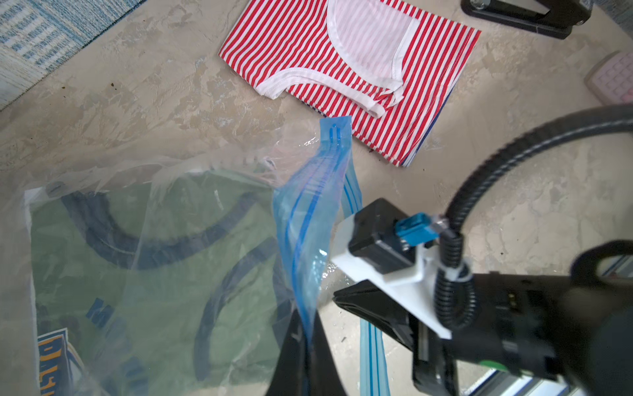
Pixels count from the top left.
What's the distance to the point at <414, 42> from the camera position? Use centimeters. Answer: Roughly 31.5 centimeters.
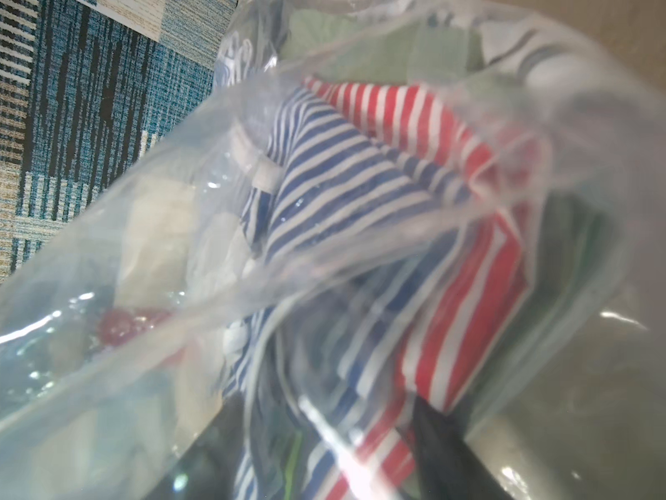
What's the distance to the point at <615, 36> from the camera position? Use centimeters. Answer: Roughly 8.6 centimeters.
